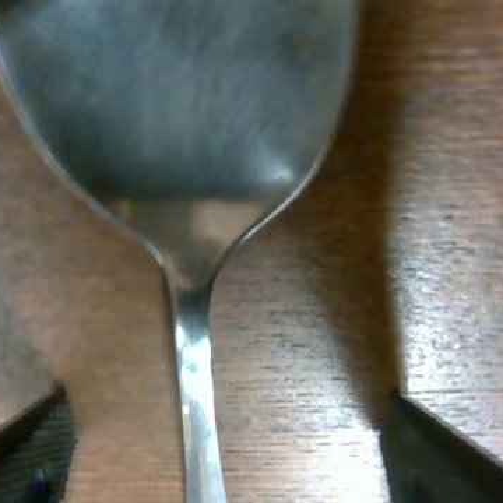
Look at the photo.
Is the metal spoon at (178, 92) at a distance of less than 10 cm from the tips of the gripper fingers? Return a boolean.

true

